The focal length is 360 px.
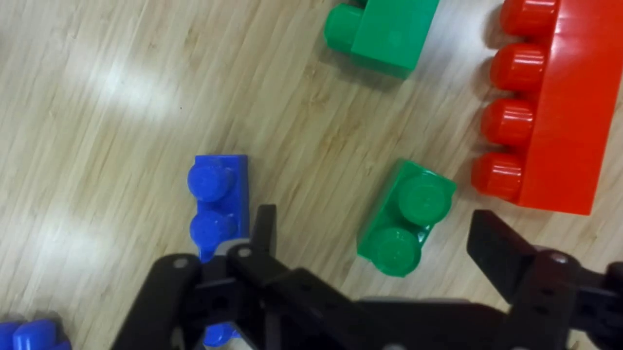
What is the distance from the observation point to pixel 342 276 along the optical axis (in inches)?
9.90

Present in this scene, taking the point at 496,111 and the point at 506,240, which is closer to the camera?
the point at 506,240

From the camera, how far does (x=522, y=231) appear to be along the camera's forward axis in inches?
9.26

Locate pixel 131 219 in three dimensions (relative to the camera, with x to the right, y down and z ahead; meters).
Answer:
(-0.135, 0.032, 0.268)

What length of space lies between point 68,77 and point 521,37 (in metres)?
0.312

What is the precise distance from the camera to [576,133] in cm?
19.7

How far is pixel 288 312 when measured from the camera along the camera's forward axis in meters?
0.088

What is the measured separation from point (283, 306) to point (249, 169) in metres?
0.171

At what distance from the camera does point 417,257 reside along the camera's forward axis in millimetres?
189

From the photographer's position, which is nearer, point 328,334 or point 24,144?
point 328,334

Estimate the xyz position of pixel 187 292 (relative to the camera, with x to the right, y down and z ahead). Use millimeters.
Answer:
(-33, 31, 96)

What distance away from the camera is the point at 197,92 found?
0.252m

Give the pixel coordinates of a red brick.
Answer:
[574, 112]

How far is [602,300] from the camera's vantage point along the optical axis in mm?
111

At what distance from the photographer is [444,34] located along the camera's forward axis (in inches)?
8.95

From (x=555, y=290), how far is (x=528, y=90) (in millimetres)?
151

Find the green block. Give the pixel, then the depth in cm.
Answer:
(407, 218), 19.0 cm

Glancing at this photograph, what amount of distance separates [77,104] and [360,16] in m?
0.214
